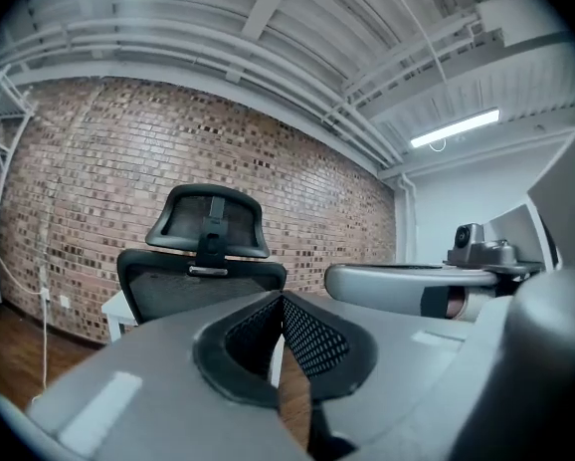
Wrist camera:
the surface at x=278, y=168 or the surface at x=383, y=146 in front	the surface at x=278, y=168
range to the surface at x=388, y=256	254 cm
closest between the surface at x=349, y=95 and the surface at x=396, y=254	the surface at x=349, y=95
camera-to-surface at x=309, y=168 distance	158 cm
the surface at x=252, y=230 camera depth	46 cm
